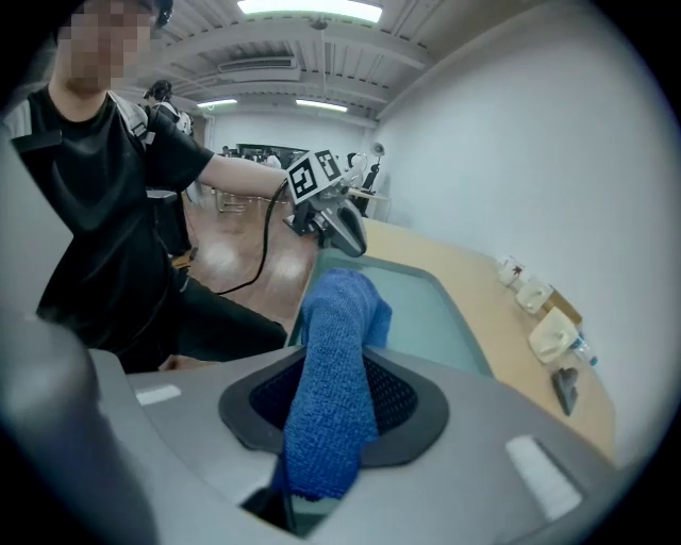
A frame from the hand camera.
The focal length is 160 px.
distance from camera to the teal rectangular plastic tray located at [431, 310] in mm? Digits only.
233
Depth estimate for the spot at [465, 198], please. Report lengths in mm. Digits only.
1052
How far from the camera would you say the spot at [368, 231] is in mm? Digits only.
477
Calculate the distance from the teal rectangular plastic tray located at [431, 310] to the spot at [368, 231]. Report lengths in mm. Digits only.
308
